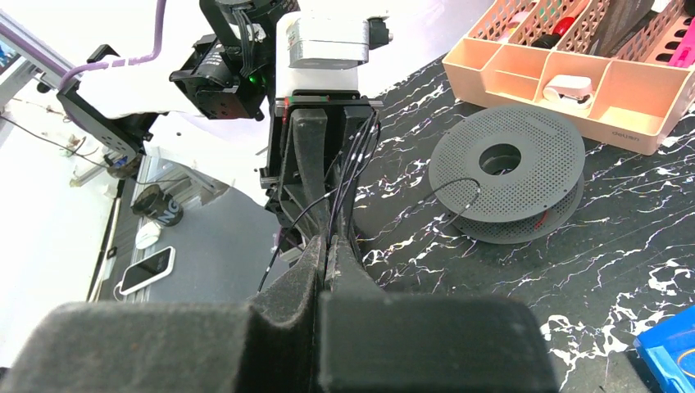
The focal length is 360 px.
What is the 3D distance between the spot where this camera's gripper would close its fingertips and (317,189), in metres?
0.109

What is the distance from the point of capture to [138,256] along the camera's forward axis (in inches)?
35.59

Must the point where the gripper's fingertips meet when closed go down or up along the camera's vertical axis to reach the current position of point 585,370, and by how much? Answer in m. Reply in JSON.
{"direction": "down", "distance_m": 0.165}

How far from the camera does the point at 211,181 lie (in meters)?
0.921

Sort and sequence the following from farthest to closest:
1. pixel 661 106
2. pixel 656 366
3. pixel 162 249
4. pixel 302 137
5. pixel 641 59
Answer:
pixel 162 249
pixel 641 59
pixel 661 106
pixel 656 366
pixel 302 137

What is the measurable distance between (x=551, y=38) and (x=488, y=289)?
43.9 centimetres

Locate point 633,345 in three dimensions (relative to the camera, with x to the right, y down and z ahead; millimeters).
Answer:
(300, 153, 369)

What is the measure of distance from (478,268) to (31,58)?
2.615ft

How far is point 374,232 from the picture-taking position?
60.3 centimetres

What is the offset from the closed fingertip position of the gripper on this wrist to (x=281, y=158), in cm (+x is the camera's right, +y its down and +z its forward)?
(-4.4, -5.0, 12.7)

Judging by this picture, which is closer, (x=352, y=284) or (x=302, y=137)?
(x=352, y=284)

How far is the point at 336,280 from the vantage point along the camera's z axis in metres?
0.092

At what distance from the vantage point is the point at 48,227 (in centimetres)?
211.4

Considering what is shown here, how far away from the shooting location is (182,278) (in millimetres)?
779

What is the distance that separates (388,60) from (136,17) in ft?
1.613

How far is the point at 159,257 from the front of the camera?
2.785ft

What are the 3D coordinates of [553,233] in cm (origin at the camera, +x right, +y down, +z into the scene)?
(27.1, 4.4, 46.6)

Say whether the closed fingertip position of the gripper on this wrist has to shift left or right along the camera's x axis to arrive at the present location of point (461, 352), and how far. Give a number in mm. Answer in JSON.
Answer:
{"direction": "right", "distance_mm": 18}

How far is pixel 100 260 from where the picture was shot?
90.98 inches

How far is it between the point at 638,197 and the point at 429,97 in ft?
1.298

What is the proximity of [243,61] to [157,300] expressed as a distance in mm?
683

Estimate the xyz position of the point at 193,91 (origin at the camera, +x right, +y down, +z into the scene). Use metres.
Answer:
(-0.148, -0.104, 0.337)

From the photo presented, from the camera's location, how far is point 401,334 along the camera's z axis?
31 mm

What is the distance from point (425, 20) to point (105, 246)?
2.504 m

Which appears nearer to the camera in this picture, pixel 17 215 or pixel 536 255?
pixel 536 255

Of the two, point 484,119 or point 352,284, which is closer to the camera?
point 352,284

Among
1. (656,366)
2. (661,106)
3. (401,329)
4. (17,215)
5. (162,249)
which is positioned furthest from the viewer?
(17,215)
